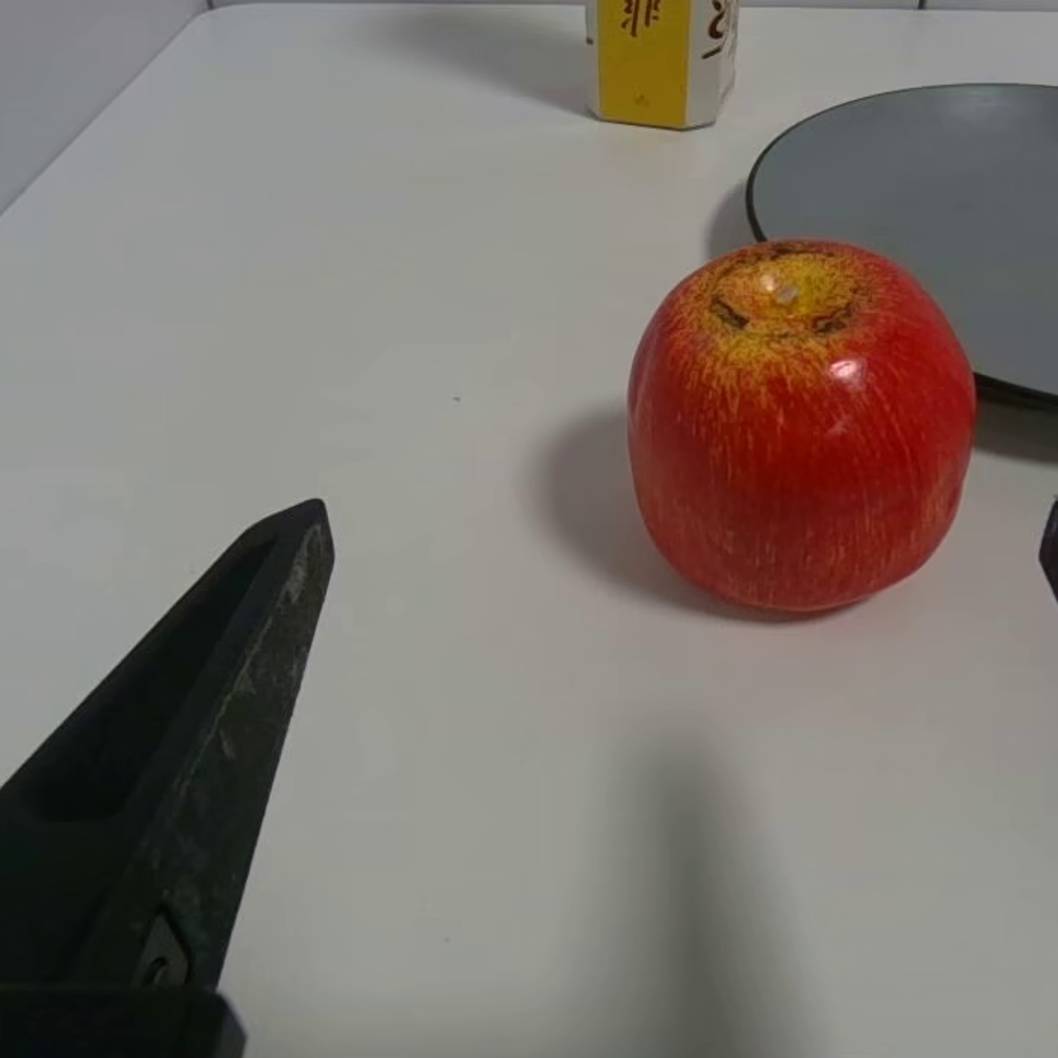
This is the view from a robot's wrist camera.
If this photo were rotated 90 degrees counterclockwise, would the red apple end up nearer the top or bottom?
top
The red apple would linger in the frame longest under a pan in which direction, right or left?
right
